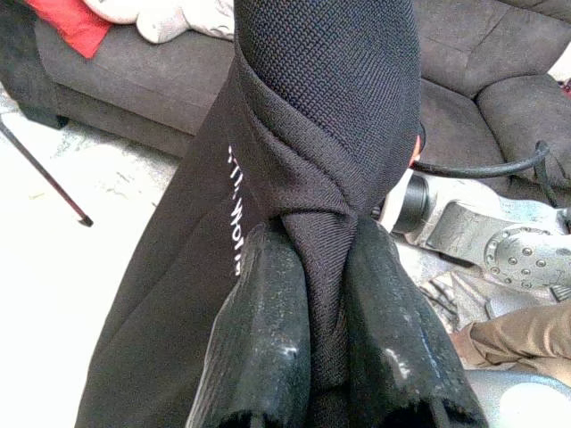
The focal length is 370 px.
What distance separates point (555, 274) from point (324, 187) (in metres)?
0.267

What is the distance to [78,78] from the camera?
3.113 ft

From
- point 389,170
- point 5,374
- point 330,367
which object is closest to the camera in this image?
point 330,367

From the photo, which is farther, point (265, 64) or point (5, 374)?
point (5, 374)

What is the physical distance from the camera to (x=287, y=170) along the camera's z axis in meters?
0.075

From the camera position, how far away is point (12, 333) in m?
0.794

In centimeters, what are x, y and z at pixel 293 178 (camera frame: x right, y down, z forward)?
(0.1, -0.8, 7.4)

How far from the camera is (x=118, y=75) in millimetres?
931

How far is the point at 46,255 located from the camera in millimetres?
913

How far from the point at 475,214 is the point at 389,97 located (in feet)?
0.731

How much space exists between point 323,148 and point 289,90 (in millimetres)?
14

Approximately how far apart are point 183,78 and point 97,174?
42.3 cm

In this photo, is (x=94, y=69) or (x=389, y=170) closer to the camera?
(x=389, y=170)

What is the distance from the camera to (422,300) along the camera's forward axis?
0.063m

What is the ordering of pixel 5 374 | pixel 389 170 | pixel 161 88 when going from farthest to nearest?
pixel 161 88 > pixel 5 374 > pixel 389 170

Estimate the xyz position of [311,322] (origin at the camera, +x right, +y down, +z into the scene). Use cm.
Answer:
(0.5, 2.0, 6.7)

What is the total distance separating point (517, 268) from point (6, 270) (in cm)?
104.9

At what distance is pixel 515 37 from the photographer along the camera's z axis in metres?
1.191

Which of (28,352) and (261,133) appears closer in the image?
(261,133)

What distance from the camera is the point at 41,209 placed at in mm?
982

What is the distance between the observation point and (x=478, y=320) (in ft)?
3.602

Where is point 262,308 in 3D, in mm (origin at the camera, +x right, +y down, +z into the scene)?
(-4, 15, 60)
